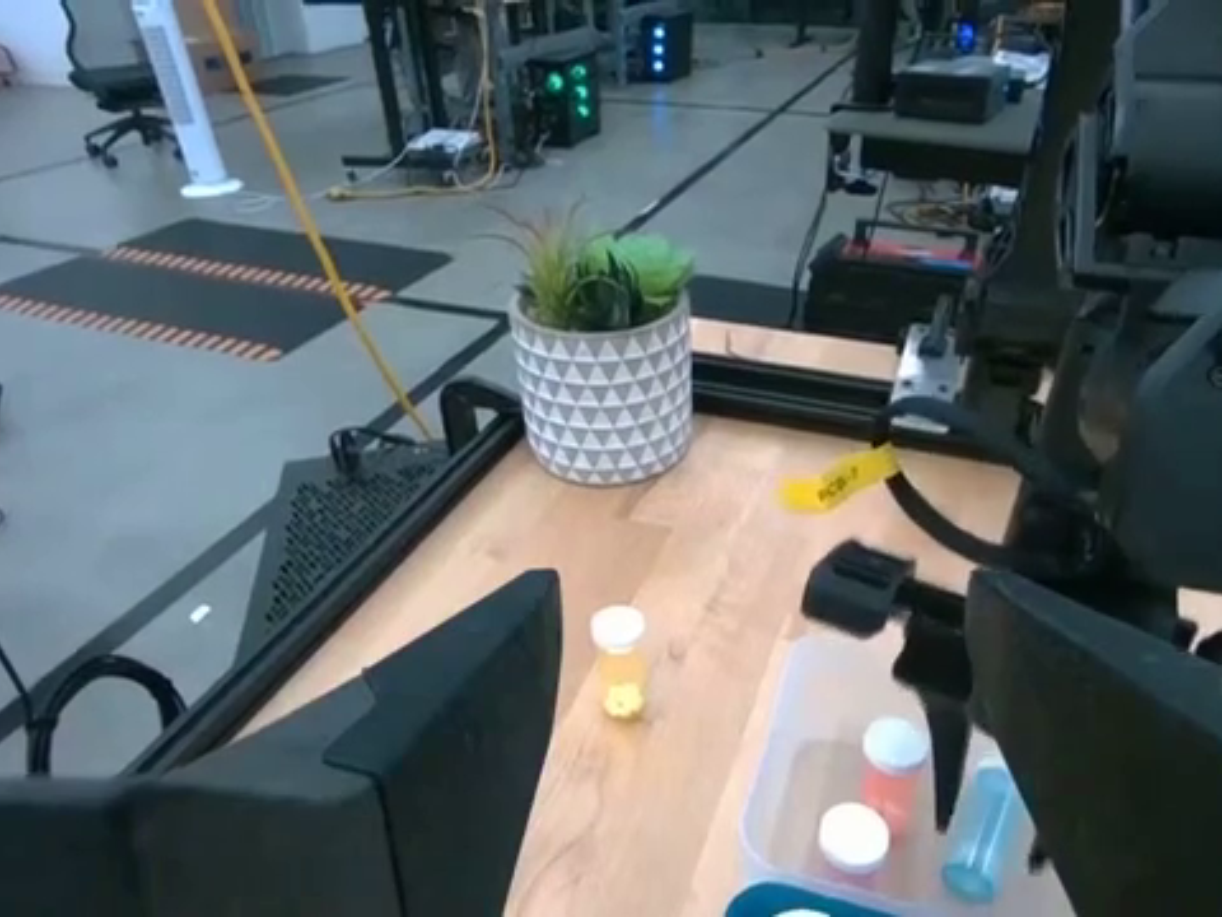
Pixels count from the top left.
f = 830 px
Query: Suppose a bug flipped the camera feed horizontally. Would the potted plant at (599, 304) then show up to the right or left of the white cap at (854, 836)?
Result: Right.
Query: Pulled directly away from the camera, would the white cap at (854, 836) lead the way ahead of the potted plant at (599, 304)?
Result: No.
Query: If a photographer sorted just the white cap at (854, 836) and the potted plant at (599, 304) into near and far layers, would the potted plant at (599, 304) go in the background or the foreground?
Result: The background.
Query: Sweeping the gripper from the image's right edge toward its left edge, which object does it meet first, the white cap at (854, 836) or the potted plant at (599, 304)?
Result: The white cap.
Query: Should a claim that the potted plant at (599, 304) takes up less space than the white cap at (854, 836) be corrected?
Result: Yes.
